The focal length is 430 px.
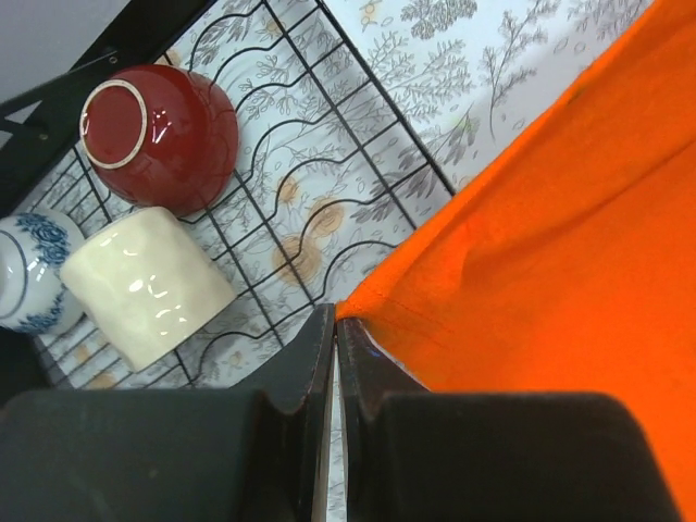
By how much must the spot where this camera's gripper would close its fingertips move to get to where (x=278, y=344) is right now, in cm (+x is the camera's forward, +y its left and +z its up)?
(18.3, 4.6, -4.4)

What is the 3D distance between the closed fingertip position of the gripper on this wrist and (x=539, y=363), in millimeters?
161

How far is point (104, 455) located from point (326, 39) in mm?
346

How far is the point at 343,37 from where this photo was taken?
12.39 inches

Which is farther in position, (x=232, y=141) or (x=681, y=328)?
(x=232, y=141)

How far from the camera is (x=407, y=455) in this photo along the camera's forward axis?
0.03 m

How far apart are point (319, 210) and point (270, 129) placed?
0.07 meters

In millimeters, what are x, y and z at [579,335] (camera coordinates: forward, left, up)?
(245, -139, -41)

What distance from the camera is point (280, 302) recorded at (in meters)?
0.33

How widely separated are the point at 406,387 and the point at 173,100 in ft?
0.91

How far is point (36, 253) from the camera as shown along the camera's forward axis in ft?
1.14

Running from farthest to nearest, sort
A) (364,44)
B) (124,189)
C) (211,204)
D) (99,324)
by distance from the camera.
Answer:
(211,204)
(364,44)
(124,189)
(99,324)

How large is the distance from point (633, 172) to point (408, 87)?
155 millimetres

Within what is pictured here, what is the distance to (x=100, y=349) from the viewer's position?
0.38m

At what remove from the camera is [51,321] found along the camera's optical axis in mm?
367

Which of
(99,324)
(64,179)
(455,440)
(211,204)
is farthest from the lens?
(64,179)

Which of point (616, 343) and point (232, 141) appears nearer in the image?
point (616, 343)

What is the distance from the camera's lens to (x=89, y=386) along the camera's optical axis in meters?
0.39

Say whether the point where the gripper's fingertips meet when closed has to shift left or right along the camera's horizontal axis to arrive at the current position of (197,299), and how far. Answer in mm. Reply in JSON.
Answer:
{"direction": "left", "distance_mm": 90}

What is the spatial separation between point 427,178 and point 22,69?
349mm

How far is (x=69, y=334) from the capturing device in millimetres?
395

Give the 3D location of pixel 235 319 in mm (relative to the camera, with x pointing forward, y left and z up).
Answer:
(344, 84, -44)

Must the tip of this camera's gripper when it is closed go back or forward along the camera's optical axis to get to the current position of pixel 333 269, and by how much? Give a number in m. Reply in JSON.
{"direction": "forward", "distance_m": 0.170}

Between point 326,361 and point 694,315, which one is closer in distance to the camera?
point 326,361

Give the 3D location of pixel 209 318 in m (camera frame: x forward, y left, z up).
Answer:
(0.273, 0.083, -0.034)

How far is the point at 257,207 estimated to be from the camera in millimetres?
328

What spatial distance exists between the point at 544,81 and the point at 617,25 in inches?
2.02
